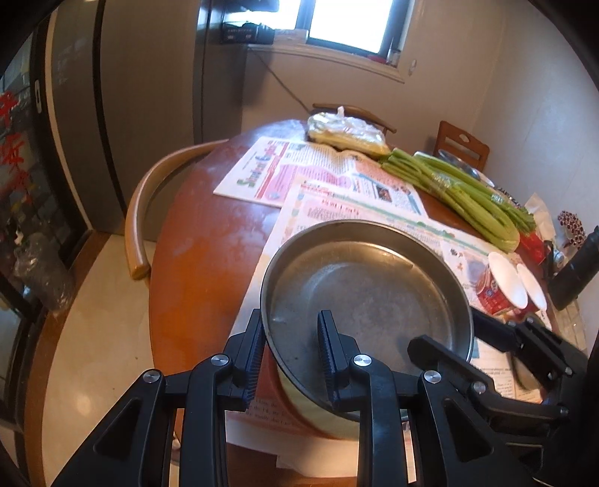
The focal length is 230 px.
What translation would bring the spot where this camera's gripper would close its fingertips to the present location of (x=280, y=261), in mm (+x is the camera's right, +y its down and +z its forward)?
(-8, -32, 3)

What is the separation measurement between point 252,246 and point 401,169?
0.412 metres

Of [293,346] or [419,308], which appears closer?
[293,346]

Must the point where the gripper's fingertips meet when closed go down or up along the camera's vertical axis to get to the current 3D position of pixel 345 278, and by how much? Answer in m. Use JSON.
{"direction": "up", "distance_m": 0.020}

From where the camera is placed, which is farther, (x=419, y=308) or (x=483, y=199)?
(x=483, y=199)

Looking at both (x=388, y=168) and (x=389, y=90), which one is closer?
(x=388, y=168)

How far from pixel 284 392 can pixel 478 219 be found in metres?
0.515

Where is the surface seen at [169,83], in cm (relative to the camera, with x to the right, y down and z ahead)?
(-42.2, -58.0, 52.4)

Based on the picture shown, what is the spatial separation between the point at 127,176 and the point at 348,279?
1.111m

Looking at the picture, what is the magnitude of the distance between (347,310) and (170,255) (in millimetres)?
207

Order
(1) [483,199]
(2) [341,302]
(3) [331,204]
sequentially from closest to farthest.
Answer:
(2) [341,302], (3) [331,204], (1) [483,199]

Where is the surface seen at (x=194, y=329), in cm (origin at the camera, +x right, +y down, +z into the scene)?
(-9.4, 6.7, 19.2)

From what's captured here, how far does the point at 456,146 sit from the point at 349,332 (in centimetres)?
150.3

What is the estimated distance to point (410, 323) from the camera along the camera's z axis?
139mm

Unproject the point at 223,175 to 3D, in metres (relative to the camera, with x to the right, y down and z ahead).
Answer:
(-0.122, -0.137, 0.361)

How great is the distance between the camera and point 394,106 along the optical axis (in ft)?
3.561

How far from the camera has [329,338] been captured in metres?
0.094

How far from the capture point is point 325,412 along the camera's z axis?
5.51 inches

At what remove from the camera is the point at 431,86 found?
36.72 inches

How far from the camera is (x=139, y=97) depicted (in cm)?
54.1

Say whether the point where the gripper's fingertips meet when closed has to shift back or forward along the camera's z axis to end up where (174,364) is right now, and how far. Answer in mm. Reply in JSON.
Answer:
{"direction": "forward", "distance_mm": 36}

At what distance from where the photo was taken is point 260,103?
114.0 centimetres

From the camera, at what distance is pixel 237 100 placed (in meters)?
1.017

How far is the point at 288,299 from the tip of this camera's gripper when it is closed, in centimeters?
1.1

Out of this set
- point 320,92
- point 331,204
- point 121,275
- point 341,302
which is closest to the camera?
point 341,302

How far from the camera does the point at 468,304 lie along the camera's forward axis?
12.6 cm
